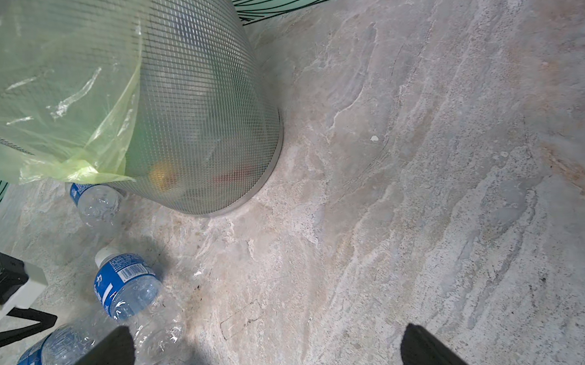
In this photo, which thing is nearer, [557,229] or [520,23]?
[557,229]

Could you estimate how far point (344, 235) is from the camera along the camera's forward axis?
306mm

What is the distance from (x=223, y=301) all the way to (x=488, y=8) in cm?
46.4

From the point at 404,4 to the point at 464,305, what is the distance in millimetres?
368

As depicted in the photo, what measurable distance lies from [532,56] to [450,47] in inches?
3.11

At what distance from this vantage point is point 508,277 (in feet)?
0.830

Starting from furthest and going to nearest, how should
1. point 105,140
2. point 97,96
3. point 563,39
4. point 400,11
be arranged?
1. point 400,11
2. point 563,39
3. point 105,140
4. point 97,96

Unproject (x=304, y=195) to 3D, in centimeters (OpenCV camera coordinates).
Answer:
(1.3, 1.5, 33.8)

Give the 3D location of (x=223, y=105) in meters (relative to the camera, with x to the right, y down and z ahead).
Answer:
(-0.064, -0.067, 0.247)

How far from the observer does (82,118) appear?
0.159 m

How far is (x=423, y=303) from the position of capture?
26.2 centimetres

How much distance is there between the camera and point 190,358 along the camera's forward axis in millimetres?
303

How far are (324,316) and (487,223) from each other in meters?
0.175

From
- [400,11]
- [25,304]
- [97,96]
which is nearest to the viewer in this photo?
[97,96]

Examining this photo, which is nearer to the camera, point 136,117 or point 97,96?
point 97,96

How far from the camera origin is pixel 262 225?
340 mm

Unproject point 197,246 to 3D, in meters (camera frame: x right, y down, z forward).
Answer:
(-0.130, 0.082, 0.356)

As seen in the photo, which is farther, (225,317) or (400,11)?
(400,11)

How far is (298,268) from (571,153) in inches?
10.79

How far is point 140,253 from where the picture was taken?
381 mm

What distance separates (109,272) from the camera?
0.306m

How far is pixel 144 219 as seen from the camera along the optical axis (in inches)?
15.94

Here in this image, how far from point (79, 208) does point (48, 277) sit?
16.2 centimetres
